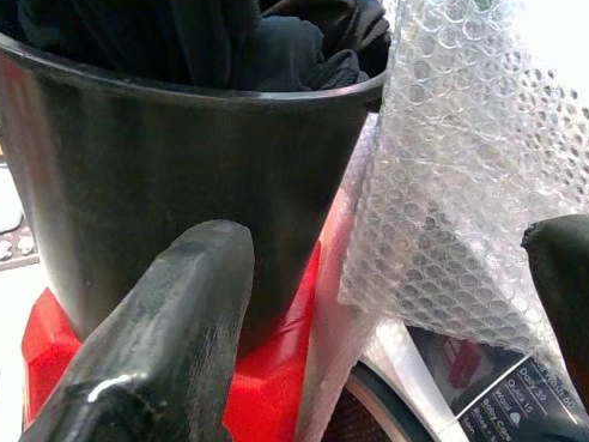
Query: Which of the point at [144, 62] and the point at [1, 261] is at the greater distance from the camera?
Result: I think the point at [1, 261].
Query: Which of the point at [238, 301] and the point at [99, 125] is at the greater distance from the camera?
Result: I think the point at [99, 125].
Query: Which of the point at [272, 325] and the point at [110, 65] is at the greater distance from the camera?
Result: I think the point at [272, 325].
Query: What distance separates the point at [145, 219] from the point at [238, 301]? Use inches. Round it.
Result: Somewhere around 9 in.
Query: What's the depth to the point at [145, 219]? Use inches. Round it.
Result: The camera is 12 in from the point at [145, 219].
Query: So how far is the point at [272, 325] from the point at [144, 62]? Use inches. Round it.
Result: 11 in
